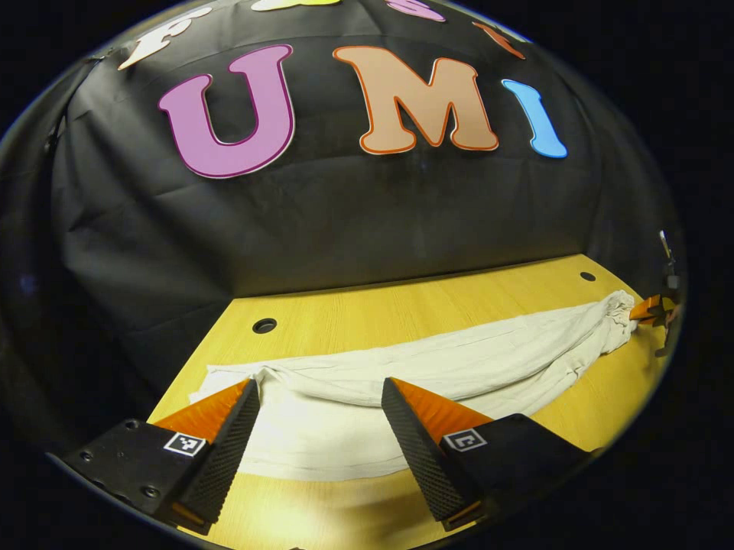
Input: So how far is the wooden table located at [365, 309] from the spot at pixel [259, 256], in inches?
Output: It's about 10.4 in.
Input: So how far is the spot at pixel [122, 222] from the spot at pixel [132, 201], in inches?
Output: It's about 2.6 in.
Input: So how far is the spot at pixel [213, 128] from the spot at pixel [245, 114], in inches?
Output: It's about 2.6 in.
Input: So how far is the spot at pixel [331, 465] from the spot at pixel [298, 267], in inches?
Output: It's about 17.4 in.
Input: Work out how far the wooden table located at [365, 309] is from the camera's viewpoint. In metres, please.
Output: The camera is 0.498 m from the wooden table located at [365, 309].
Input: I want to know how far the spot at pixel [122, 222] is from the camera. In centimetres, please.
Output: About 33.5 cm.
